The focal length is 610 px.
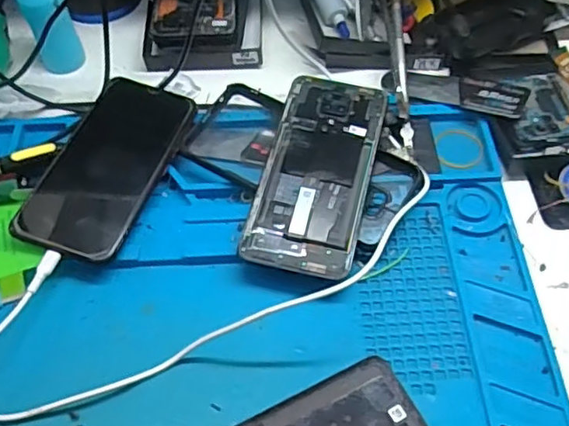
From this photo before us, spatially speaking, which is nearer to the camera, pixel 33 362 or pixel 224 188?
pixel 33 362

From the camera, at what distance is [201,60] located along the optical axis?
52.8 centimetres

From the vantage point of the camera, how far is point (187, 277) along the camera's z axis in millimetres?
415

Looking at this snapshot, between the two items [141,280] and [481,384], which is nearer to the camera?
[481,384]

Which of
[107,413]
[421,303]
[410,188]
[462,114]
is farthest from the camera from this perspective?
[462,114]

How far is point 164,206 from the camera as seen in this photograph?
448mm

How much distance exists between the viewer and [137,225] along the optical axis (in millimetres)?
432

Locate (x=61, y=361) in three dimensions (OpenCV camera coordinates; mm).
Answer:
(-140, 93, 385)

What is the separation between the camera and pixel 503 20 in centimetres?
54.8

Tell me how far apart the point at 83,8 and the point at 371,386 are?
44.3cm

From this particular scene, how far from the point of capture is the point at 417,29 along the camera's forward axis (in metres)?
0.544

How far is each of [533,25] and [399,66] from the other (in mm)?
141

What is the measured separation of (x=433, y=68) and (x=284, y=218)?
0.218 metres

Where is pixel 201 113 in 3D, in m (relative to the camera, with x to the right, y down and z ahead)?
(-0.064, -0.077, 0.480)

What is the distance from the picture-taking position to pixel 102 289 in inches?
16.05

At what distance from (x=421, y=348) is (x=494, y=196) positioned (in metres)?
0.135

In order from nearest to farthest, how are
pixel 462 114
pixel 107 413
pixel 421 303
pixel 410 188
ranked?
pixel 107 413, pixel 421 303, pixel 410 188, pixel 462 114

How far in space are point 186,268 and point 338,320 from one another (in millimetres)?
109

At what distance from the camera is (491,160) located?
1.518ft

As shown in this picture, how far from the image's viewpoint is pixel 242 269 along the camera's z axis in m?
0.412

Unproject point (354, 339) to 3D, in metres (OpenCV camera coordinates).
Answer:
(0.044, 0.081, 0.387)

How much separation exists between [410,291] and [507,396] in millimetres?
88
